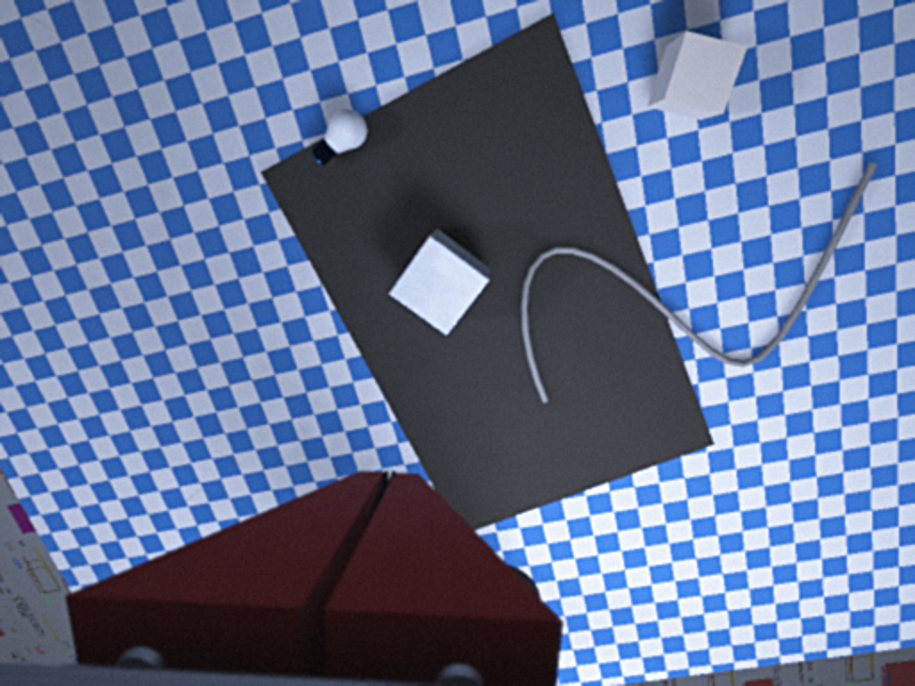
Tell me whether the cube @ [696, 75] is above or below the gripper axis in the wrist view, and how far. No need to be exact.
14 cm up

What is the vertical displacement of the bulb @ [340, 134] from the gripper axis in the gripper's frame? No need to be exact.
11 cm up

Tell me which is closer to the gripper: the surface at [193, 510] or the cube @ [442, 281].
The cube @ [442, 281]

